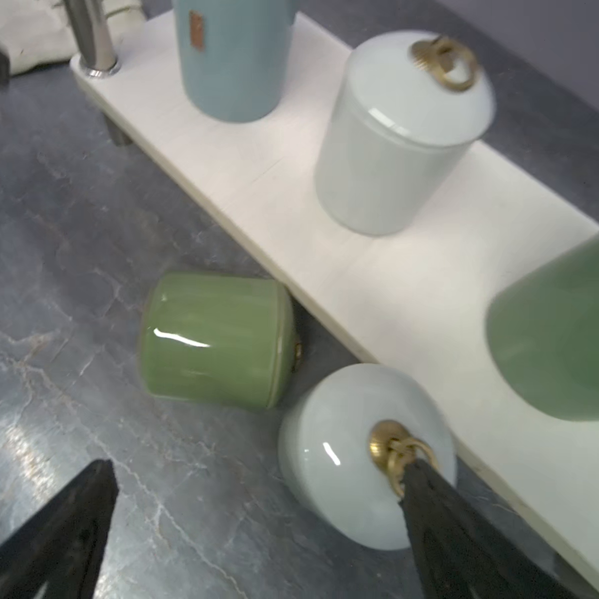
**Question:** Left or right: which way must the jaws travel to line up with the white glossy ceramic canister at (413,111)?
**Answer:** Right.

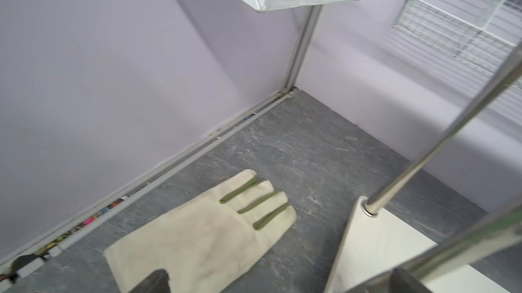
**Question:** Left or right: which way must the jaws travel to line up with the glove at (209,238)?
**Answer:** Left.

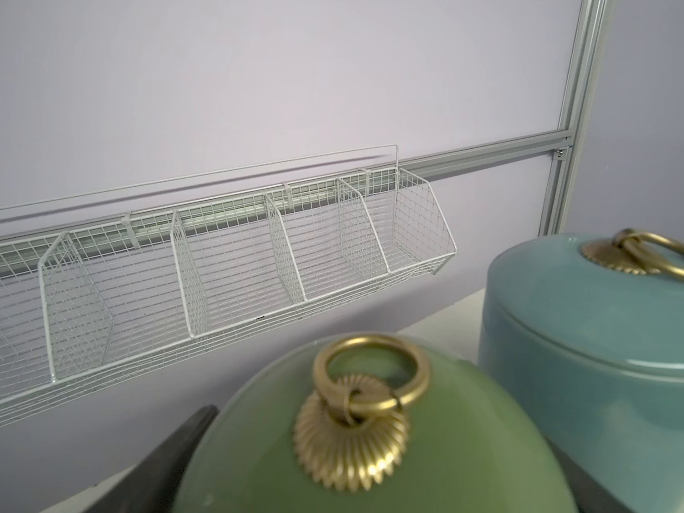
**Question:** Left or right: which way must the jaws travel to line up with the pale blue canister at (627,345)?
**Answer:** Right.

